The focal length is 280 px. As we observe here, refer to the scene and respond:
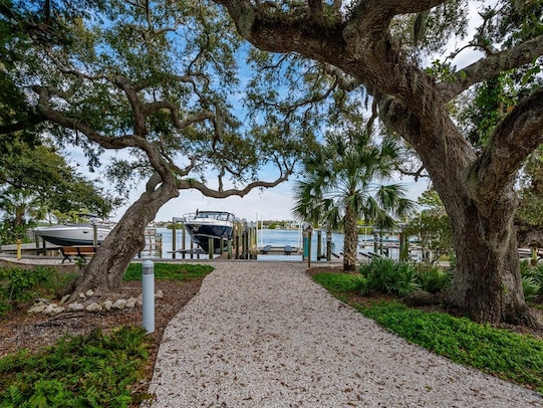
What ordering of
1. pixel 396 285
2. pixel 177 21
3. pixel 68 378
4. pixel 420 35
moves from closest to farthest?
pixel 68 378, pixel 420 35, pixel 396 285, pixel 177 21

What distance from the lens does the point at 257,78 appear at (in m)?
9.24

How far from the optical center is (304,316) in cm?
466

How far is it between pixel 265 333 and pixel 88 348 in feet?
6.73

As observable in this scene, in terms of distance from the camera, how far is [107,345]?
3104mm

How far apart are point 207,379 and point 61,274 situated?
5.64 m

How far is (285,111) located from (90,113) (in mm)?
6251

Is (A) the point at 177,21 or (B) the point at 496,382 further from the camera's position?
(A) the point at 177,21

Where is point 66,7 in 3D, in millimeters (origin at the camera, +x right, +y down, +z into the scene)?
(-4080, -3924, 5811)

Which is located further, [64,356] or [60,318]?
[60,318]

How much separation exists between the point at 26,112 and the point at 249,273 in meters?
6.14

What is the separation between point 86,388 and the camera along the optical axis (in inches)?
90.3

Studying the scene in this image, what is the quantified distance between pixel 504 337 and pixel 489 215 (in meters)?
1.55

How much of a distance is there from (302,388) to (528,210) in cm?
971

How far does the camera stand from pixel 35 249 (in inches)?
501

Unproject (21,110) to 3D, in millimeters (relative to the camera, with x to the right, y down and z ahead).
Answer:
(-4268, -1607, 5004)

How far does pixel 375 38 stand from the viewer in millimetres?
3140

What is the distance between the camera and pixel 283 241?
29.4 m

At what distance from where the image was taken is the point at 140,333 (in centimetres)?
347

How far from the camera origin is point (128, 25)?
23.8ft

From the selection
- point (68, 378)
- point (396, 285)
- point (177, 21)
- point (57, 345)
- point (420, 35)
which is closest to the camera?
point (68, 378)

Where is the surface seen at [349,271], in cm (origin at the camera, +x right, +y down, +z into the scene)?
(238, 204, 845)

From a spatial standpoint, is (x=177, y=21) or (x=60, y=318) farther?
(x=177, y=21)
